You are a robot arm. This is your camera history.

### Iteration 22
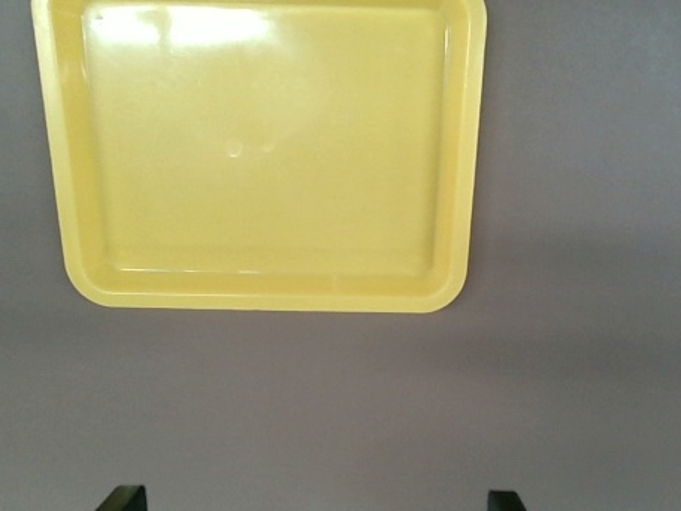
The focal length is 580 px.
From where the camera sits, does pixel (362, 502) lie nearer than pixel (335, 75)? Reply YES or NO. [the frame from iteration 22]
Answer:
NO

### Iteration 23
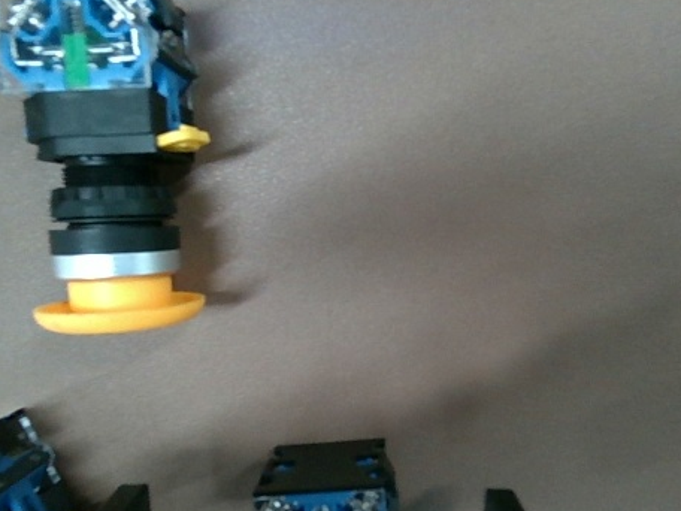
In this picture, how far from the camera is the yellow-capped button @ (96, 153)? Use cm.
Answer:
12.8
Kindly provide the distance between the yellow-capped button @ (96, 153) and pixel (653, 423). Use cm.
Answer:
15.8

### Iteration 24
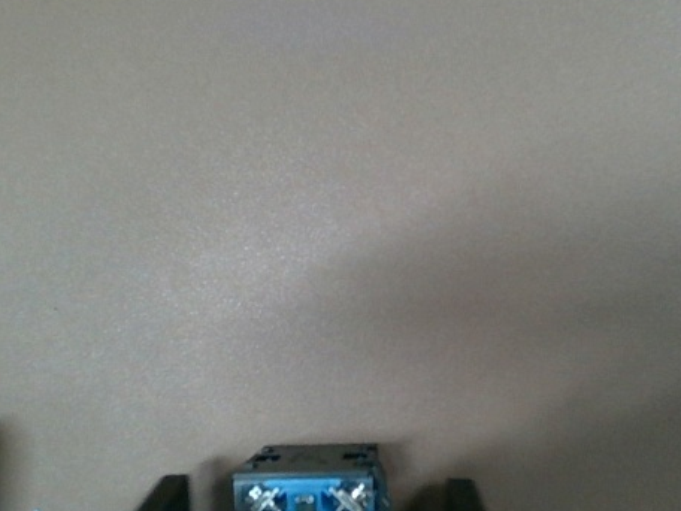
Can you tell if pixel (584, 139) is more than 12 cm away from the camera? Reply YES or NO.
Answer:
YES
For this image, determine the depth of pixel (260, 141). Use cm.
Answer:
16.4
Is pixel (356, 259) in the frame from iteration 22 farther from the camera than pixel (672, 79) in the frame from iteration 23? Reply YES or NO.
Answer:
YES
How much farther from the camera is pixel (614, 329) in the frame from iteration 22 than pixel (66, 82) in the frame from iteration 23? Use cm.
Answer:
38.8
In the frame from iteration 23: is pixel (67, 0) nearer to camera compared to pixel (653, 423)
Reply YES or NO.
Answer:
YES
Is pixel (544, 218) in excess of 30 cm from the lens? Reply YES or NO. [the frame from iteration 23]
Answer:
NO
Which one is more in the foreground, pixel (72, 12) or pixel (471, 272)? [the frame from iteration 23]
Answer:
pixel (72, 12)
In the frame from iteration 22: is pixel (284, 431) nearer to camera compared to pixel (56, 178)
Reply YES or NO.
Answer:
NO
